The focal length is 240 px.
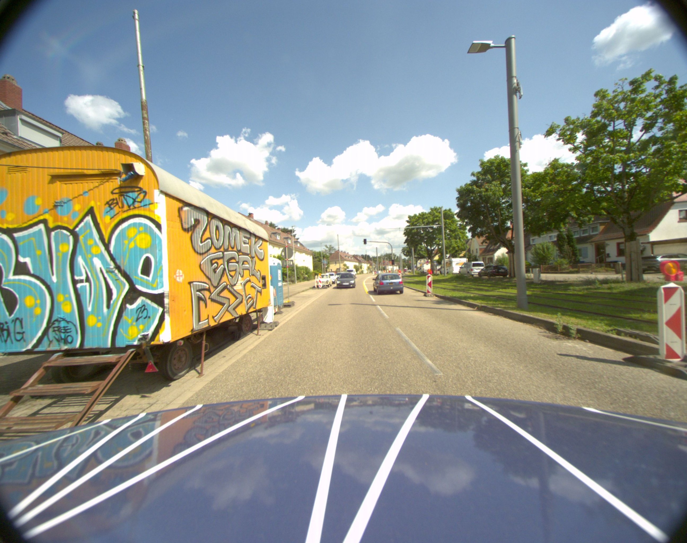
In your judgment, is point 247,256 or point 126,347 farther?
point 247,256

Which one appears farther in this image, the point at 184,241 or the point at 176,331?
the point at 184,241

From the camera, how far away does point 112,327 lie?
274cm

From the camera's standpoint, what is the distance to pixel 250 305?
216 inches

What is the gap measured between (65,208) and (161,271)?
4.10 feet

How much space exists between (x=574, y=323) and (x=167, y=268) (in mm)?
9375

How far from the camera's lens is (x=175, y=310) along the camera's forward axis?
10.2 ft

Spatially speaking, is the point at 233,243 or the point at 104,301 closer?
the point at 104,301

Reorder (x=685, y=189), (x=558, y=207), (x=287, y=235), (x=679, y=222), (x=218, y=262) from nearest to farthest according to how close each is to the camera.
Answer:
(x=218, y=262) < (x=685, y=189) < (x=558, y=207) < (x=679, y=222) < (x=287, y=235)

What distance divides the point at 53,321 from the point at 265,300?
3.95 metres

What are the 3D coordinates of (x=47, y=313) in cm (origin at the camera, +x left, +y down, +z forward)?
(343, 45, 278)

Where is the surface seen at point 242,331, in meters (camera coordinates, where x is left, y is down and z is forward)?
(2.49, 1.39, 5.88)

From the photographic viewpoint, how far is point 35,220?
9.21 feet

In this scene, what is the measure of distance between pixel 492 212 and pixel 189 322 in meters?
29.4

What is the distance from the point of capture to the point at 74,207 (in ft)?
9.16

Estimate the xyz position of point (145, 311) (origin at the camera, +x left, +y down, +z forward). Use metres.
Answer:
(2.32, 0.44, 2.81)

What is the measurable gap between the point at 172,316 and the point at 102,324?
0.67 metres

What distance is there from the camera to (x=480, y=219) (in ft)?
90.7

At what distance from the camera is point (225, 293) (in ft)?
14.3

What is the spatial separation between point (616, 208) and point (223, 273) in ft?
62.8

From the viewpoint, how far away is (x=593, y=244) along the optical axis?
28.8 metres

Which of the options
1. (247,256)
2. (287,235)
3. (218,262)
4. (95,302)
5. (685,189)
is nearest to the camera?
(95,302)

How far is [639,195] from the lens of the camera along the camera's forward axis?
570 inches
